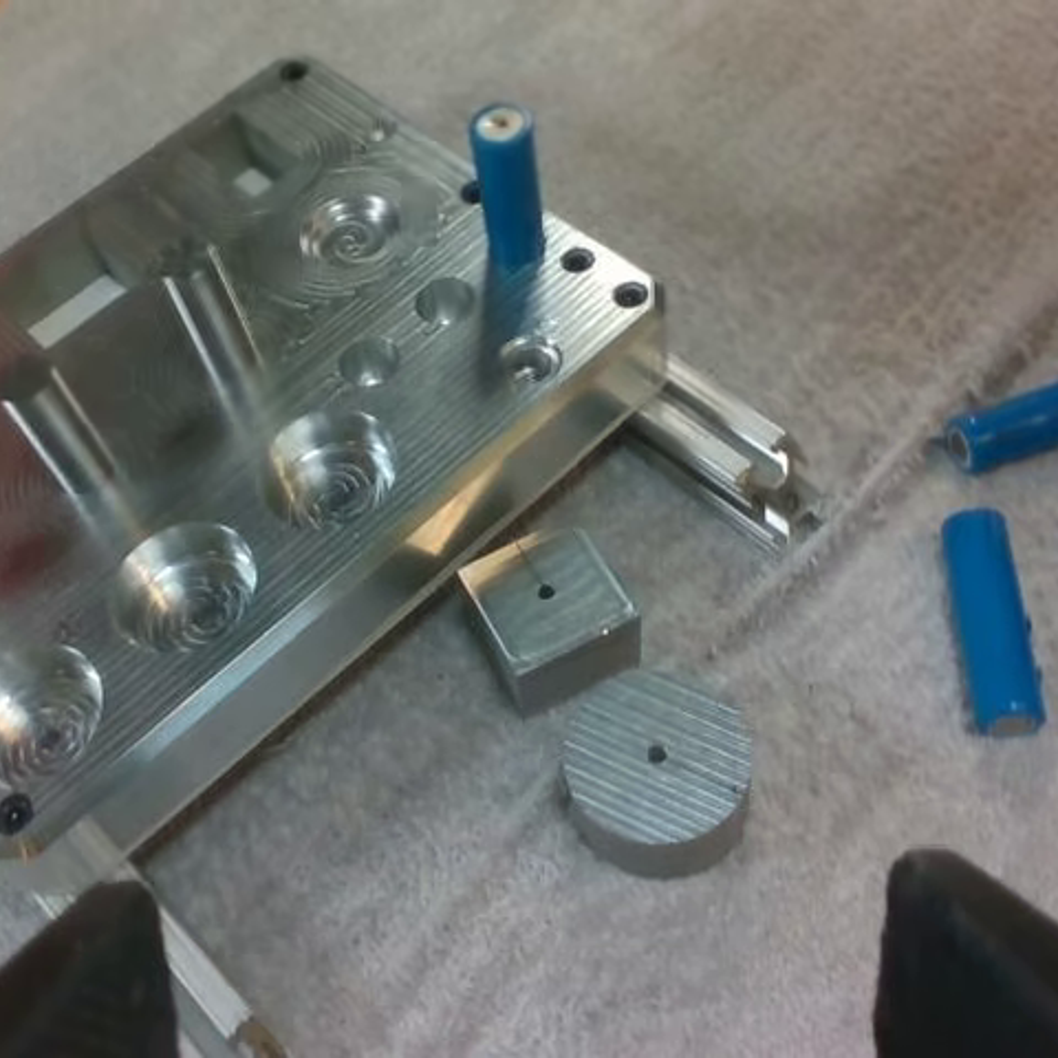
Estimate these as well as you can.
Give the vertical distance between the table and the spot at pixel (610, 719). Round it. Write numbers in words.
Three centimetres.
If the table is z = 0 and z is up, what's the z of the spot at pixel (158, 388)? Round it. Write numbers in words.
Six centimetres.
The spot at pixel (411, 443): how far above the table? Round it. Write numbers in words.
Six centimetres.
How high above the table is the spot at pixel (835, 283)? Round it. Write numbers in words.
Zero centimetres.
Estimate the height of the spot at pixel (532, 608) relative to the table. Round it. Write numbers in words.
Three centimetres.
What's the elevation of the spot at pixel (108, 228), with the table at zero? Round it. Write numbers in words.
Six centimetres.
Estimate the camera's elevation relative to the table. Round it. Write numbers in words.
Thirty-six centimetres.
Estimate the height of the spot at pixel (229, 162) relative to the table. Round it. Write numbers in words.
Five centimetres.
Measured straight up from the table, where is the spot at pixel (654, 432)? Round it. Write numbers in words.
Two centimetres.
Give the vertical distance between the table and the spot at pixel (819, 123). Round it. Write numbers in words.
Zero centimetres.
